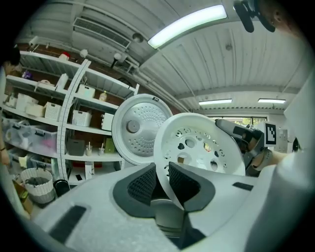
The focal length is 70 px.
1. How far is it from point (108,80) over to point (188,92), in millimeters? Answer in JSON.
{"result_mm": 2650}
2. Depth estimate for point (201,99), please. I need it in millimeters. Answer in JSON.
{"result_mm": 2908}
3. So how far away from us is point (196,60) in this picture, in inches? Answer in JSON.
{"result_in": 50.6}
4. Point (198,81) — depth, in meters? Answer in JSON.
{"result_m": 1.970}
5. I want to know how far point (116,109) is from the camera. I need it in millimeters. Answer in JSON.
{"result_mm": 1093}
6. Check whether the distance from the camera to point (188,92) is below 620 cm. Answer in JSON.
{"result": true}
